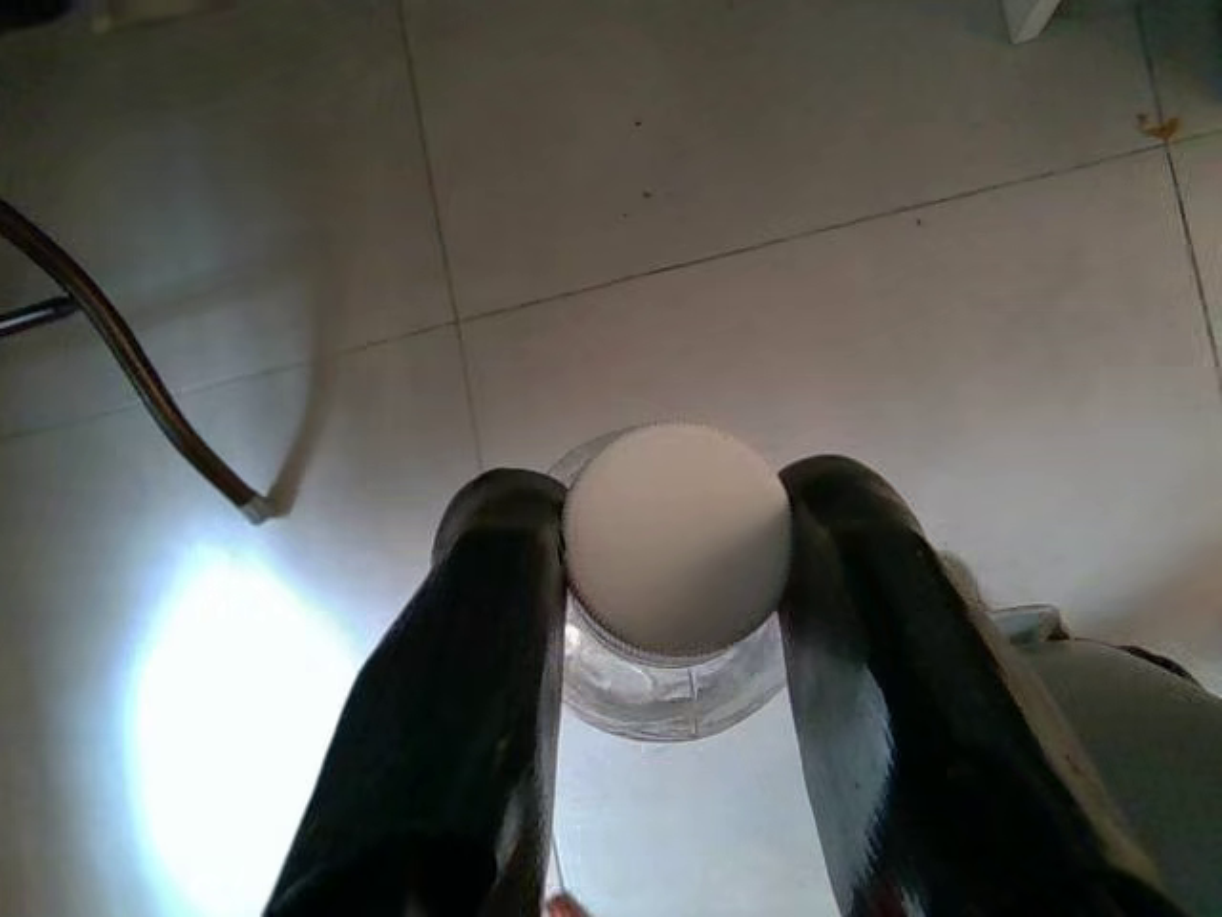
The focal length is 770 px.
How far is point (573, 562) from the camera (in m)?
0.086
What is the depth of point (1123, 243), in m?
0.586
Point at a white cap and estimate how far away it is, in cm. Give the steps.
Position in the image: (676, 514)
Endpoints: (566, 541), (789, 541)
Span in pixels = 789 - 566 = 223 px
Physical span ≈ 2.5 cm
Depth = focal length × physical span / span in pixels = 770 × 2.5 / 223 = 8.6 cm
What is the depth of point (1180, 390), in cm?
57.5
